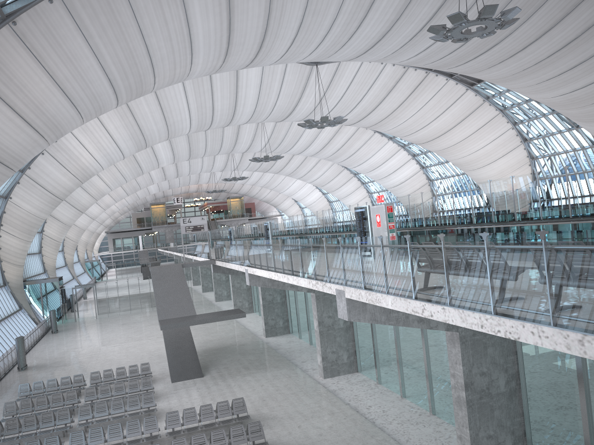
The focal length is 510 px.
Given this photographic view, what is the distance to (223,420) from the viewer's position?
17704mm

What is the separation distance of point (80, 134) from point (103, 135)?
71.9 inches

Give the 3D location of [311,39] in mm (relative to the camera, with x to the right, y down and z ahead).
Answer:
(798, -10312, 28893)

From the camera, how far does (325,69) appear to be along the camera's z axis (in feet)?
139

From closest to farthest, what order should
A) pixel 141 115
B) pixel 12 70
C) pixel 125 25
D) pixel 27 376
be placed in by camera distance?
pixel 12 70 < pixel 125 25 < pixel 27 376 < pixel 141 115

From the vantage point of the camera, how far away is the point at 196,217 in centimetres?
3004

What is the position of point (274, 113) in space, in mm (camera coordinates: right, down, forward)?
(-2116, -10043, 47498)

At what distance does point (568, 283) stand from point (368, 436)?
1135cm

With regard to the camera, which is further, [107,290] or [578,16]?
[107,290]

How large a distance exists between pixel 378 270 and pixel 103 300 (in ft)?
138

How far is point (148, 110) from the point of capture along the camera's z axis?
131 feet

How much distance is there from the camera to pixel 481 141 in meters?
51.5

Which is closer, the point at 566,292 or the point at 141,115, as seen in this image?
the point at 566,292

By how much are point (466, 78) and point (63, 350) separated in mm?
38087

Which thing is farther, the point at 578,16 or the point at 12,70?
the point at 578,16

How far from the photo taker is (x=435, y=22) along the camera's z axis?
2946 cm

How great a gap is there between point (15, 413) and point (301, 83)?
32.4 meters

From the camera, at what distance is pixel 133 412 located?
19540mm

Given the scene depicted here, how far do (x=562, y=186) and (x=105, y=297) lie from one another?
42.0m

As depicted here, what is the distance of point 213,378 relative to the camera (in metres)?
23.0

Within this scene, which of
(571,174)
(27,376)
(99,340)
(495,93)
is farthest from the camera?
(495,93)

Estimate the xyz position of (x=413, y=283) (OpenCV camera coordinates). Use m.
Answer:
(1.90, 0.98, 8.35)

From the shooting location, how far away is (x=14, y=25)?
19389 mm
